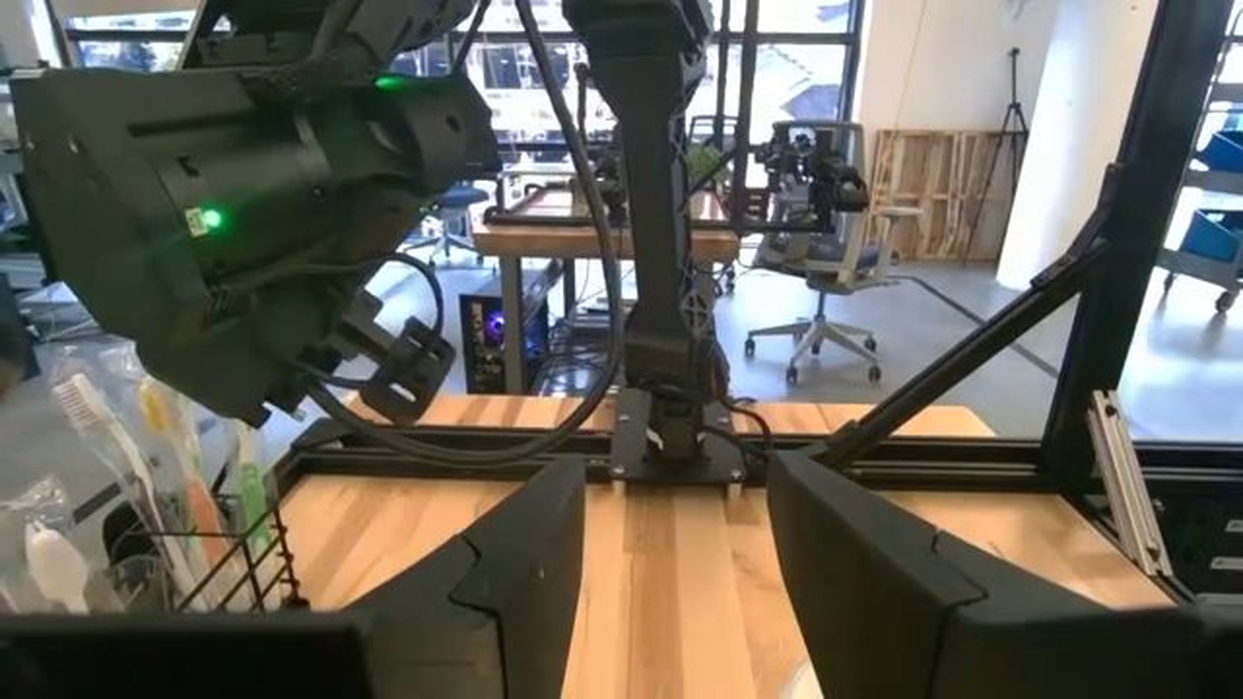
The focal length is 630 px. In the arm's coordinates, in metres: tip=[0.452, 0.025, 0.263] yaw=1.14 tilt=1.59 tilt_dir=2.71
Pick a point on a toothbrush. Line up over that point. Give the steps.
Toothbrush: pixel (92, 418)
Spot straight below the gripper: below the image
Offset right in the image ≈ -0.313 m
Offset up in the image ≈ 0.225 m
Image right, in the arm's axes = (cos(yaw), sin(yaw)) = (cos(1.14), sin(1.14)) = (0.418, 0.909)
Image up, in the arm's axes = (-sin(yaw), cos(yaw)) = (-0.909, 0.418)
Move = offset right × image right + offset up × image up = -0.313 × (0.418, 0.909) + 0.225 × (-0.909, 0.418) = (-0.335, -0.190) m
Goal = tip + move = (0.452, 0.025) + (-0.335, -0.190) = (0.117, -0.165) m
Length of the move = √((-0.335)² + (-0.190)²) = 0.385 m
Lined up before moving (within 0.02 m)? 0.385 ≥ 0.02, so no
